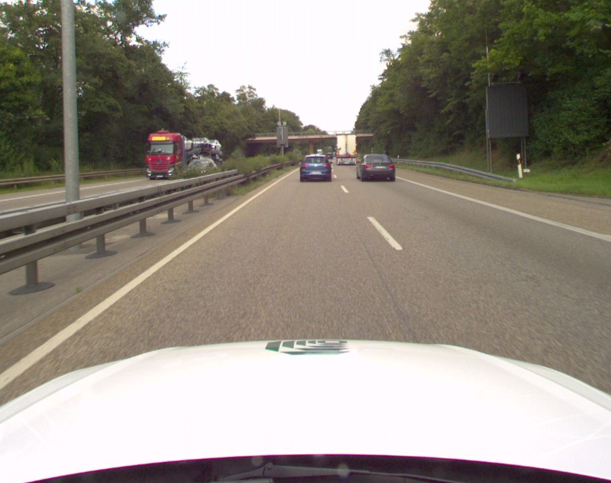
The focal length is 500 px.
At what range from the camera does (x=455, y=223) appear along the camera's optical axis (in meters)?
11.1

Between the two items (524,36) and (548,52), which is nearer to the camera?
(524,36)

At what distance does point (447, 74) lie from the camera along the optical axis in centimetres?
3861

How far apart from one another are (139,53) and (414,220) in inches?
1847

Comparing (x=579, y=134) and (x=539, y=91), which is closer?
(x=579, y=134)

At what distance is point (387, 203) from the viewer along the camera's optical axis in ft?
50.9

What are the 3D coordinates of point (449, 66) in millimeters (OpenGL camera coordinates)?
(9369, 11308, -31365)

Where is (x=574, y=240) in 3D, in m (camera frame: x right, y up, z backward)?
(4.60, 0.05, -8.75)

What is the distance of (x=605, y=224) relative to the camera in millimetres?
10539

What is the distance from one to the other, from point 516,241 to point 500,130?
20.0m

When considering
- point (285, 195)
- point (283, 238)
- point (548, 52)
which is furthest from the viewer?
point (548, 52)

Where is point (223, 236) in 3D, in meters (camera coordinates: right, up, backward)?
(-1.62, 0.13, -9.84)

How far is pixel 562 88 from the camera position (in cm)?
2396

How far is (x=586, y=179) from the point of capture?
60.9 ft

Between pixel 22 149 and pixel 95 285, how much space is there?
32846 millimetres

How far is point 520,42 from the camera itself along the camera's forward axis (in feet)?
70.1

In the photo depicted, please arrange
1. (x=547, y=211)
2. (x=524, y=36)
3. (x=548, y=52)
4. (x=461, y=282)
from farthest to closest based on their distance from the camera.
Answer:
(x=548, y=52) > (x=524, y=36) > (x=547, y=211) > (x=461, y=282)

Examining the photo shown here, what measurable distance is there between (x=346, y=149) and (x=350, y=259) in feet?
181

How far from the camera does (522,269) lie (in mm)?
6707

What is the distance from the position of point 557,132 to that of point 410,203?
1215 centimetres

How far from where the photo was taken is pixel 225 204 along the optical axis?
642 inches

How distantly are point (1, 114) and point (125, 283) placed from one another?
3246 centimetres

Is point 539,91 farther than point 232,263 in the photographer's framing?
Yes
